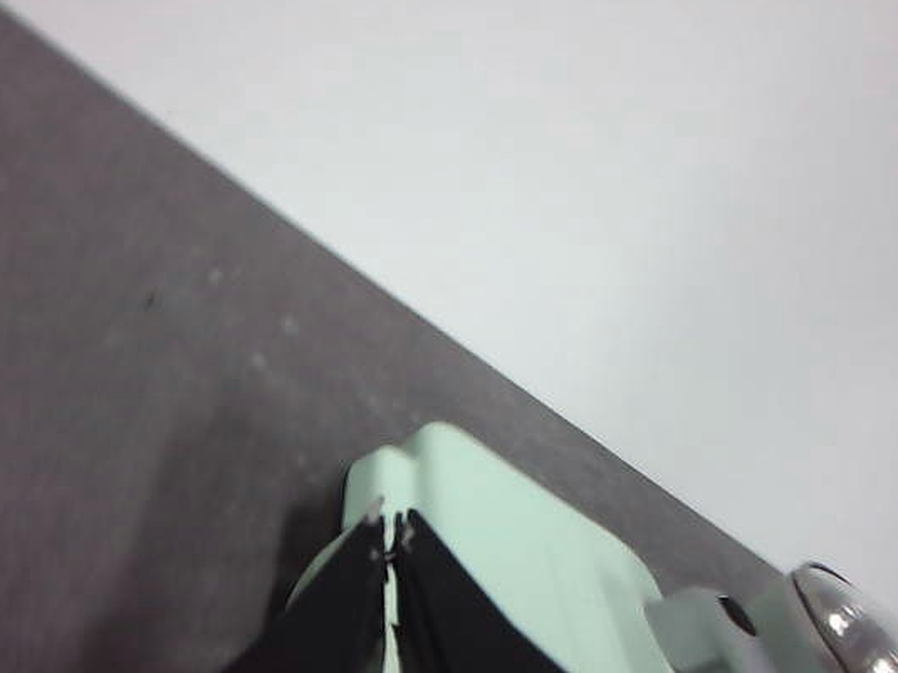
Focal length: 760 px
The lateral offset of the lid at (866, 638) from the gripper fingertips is 22.3 cm right.
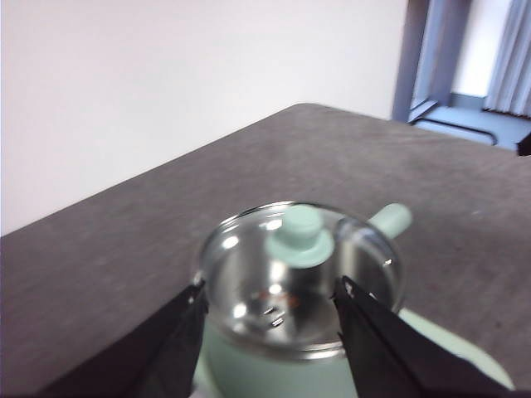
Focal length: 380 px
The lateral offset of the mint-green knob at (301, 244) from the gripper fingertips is 2.0 cm right.
